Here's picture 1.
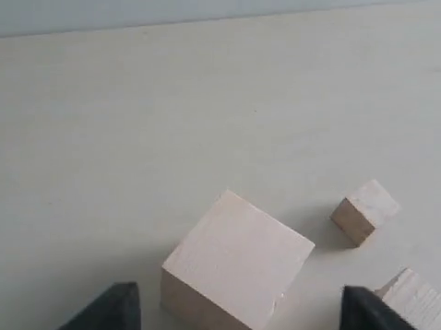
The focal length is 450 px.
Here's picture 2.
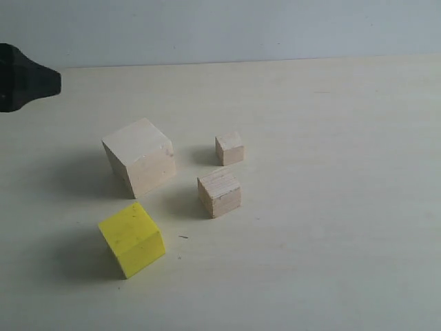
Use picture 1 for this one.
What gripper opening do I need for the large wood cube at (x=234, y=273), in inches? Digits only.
3.0
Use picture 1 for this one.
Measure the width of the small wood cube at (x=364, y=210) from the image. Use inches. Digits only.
2.1
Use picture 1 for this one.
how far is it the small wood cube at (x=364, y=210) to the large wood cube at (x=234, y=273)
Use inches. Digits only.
6.0
